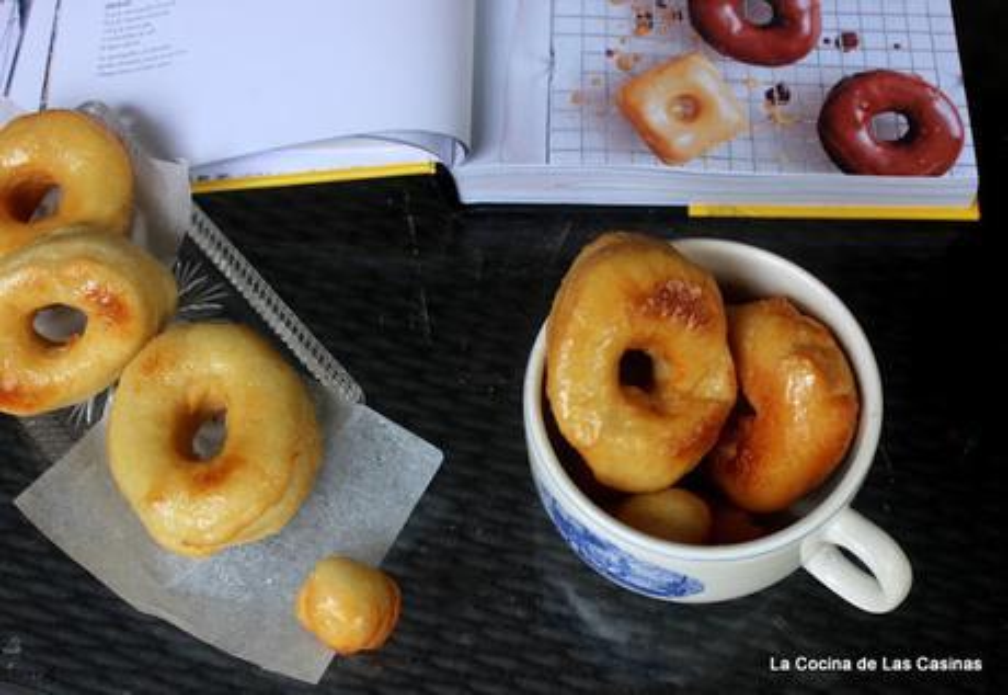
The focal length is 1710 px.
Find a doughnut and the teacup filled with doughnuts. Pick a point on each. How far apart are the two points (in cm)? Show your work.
Doughnut: at (638, 362), depth ≈ 55.8 cm
Teacup filled with doughnuts: at (708, 426), depth ≈ 52.5 cm
Difference across the image ≈ 2.7 cm
Depth difference = 55.8 − 52.5 = 3.3 cm
Straight-line distance = √(difference across the image² + depth difference²) = √(2.7² + 3.3²) = 4.3 cm
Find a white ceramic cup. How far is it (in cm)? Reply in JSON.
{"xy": [779, 547], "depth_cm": 51.0}
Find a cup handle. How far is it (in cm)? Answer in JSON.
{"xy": [866, 551], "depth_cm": 51.8}
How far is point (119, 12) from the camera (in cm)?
69.2
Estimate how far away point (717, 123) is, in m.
0.647
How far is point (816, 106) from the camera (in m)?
0.650
